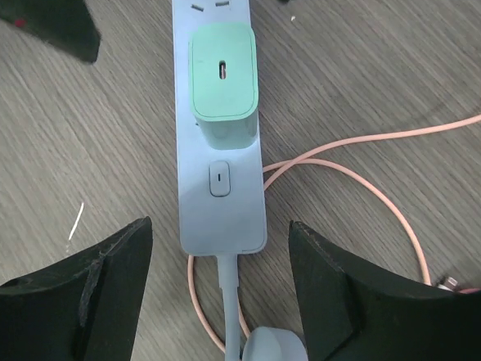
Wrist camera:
Right now, the socket at 219,225 is 9 mm from the gripper tips.
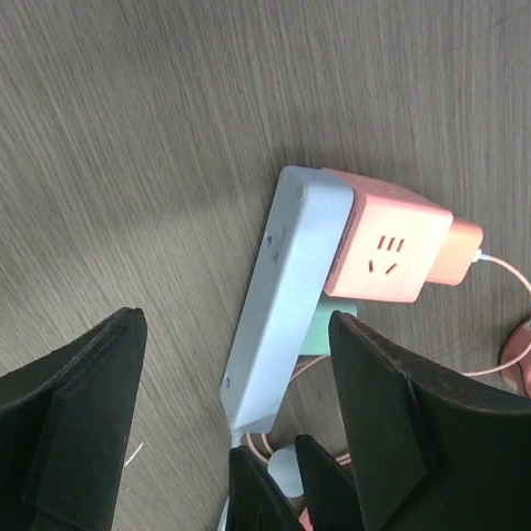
Right now, the plug at 396,231 is 119 mm from the gripper tips.
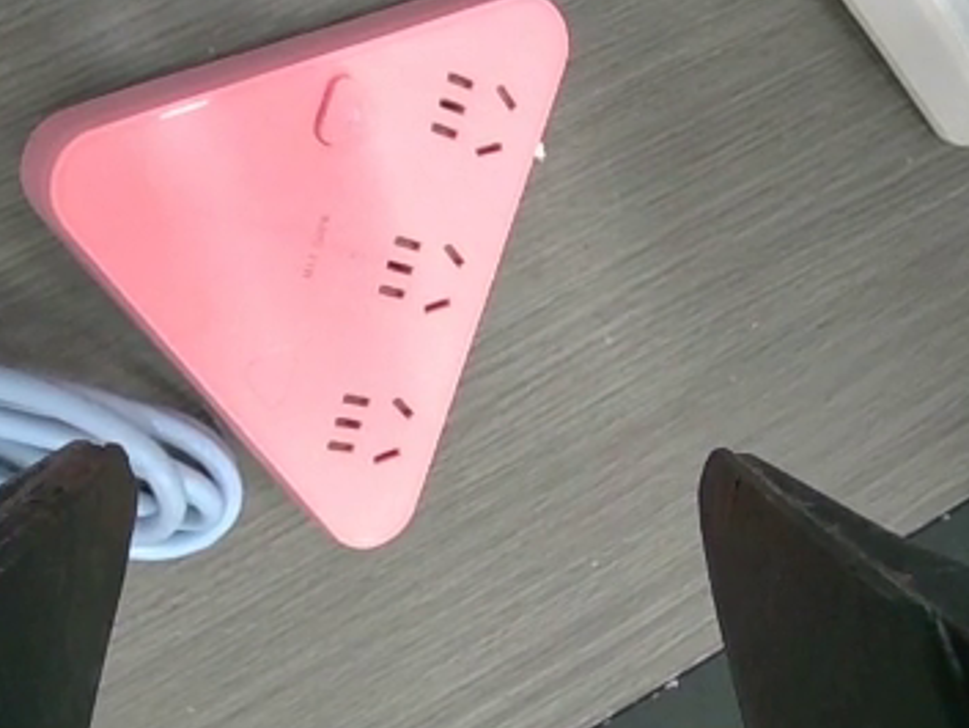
Right now, the socket at 292,207 is 117 mm from the gripper tips.
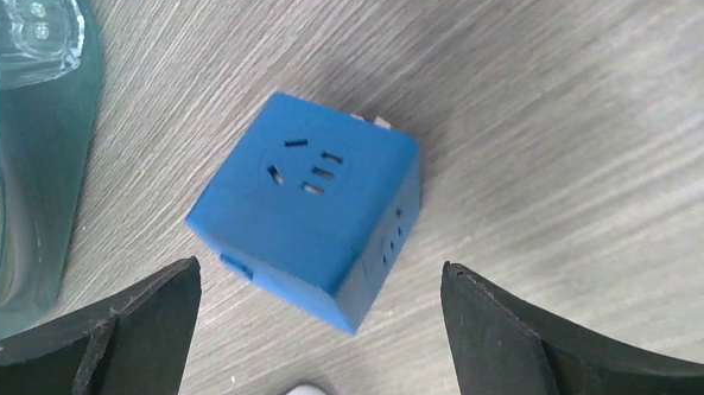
Right now, the blue cube at 309,208 is 20 mm from the gripper tips.
